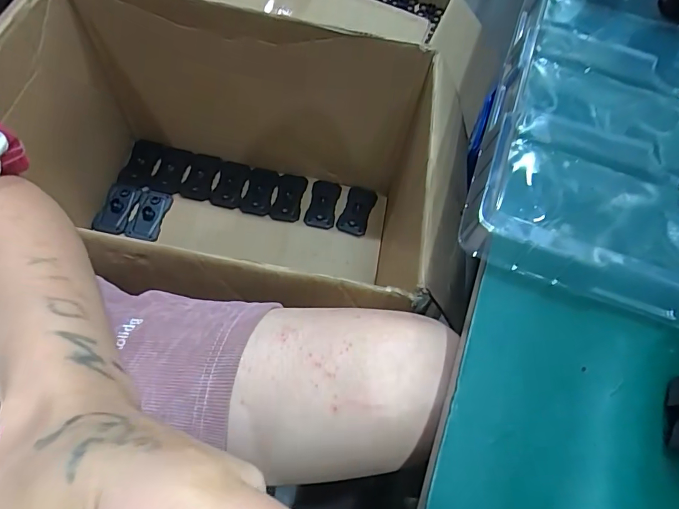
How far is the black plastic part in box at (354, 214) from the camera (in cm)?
90.1
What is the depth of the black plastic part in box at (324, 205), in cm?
90.3
